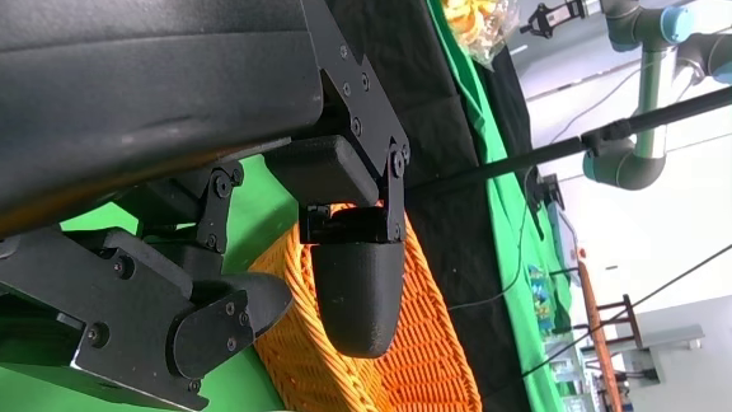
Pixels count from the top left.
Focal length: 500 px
A puck slides from the blue joint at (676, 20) horizontally toward the left border of the image. Will it go over the image's central vertical line?
yes
Relative to the blue joint, is the camera's pointing error a leftward one?
yes
